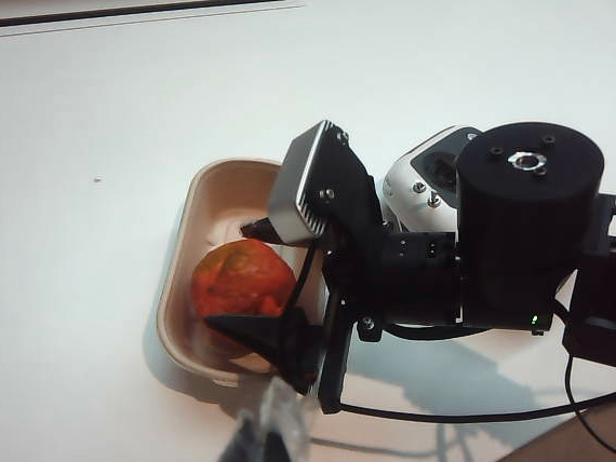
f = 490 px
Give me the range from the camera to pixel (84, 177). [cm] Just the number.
43.0

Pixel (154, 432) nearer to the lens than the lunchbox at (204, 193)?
yes

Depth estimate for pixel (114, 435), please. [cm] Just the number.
32.3

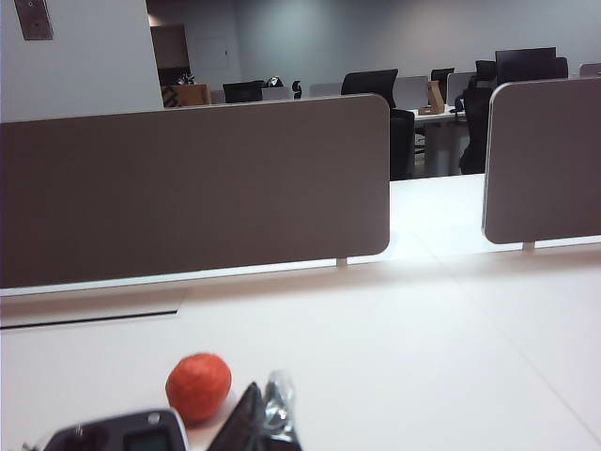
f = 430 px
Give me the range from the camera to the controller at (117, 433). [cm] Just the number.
43.8

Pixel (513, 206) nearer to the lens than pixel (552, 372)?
no

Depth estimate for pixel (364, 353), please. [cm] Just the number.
62.1

